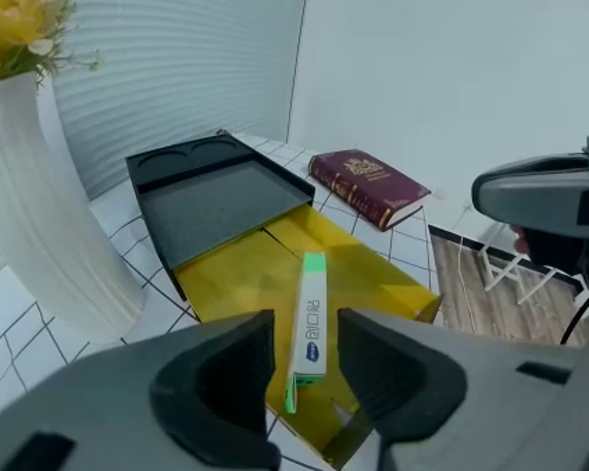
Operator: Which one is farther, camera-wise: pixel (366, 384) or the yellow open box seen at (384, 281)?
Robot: The yellow open box seen at (384, 281) is farther.
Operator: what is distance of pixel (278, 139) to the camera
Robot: Looks like 110.6 centimetres.
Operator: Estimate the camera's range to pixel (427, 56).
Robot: Estimated at 74.7 centimetres.
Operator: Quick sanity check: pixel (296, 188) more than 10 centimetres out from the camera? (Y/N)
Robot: Y.
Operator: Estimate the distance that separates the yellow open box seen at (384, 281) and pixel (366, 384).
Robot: Straight line: 19.3 centimetres.
